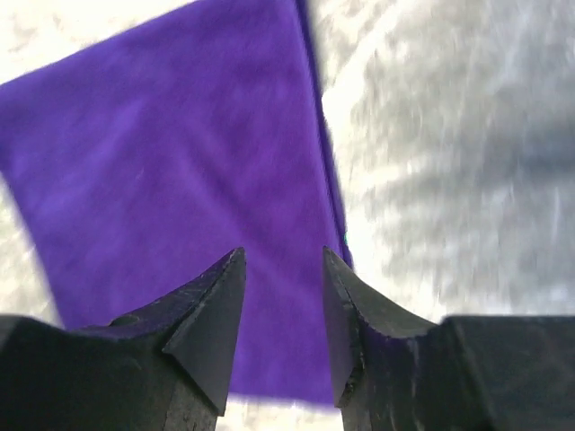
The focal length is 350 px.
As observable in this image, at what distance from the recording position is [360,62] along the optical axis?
0.636 feet

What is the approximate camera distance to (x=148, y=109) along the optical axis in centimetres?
24.5

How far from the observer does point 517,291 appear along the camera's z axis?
0.202m

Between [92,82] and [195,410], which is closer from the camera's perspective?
[195,410]

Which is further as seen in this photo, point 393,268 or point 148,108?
point 148,108

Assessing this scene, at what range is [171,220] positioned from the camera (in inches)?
10.27

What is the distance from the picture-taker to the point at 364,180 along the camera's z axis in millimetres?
213

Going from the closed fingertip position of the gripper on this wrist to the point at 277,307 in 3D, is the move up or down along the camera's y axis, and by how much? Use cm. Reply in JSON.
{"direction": "down", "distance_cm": 4.8}

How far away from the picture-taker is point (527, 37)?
16.7 cm

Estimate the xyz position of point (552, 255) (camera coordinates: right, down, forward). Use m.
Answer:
(0.141, 0.023, 0.191)

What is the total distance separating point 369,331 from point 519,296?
18.2cm

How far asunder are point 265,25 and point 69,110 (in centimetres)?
17.6

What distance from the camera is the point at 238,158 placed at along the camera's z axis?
0.759 ft

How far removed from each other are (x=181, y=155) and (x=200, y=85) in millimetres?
50

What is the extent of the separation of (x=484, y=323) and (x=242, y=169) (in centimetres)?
21.0

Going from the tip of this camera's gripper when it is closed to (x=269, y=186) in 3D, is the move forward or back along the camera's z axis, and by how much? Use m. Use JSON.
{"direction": "forward", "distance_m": 0.079}

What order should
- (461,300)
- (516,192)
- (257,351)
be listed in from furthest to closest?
(257,351)
(461,300)
(516,192)

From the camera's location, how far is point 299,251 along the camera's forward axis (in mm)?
233

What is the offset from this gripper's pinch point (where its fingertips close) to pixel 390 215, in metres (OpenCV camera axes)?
(0.063, -0.017, 0.065)

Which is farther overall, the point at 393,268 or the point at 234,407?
the point at 234,407

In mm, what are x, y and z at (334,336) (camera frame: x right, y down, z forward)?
(11, 33, 95)

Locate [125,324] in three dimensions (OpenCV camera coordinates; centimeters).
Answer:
(-3.4, 2.2, 7.1)

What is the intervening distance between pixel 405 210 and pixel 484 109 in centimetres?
6.8

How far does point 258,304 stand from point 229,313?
14.8cm

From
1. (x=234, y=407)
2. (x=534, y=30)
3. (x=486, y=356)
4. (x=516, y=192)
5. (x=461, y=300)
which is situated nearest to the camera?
(x=486, y=356)

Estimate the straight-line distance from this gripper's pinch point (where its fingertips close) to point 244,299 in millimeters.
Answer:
124

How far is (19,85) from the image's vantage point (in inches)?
11.06
